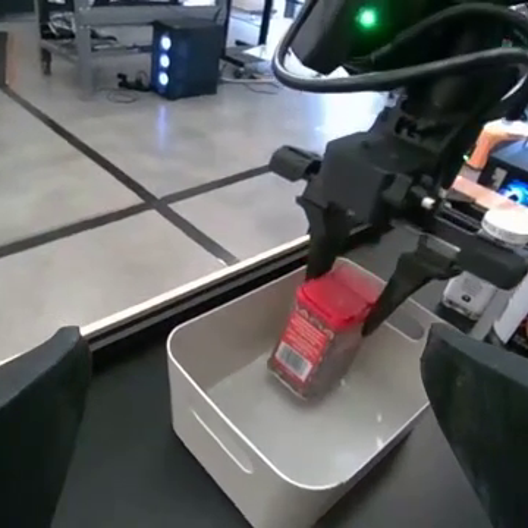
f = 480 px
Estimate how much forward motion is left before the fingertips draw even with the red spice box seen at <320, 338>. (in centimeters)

about 20.1 centimeters

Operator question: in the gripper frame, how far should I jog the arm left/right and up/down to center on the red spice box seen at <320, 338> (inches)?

right by 2.6 inches, down by 4.1 inches

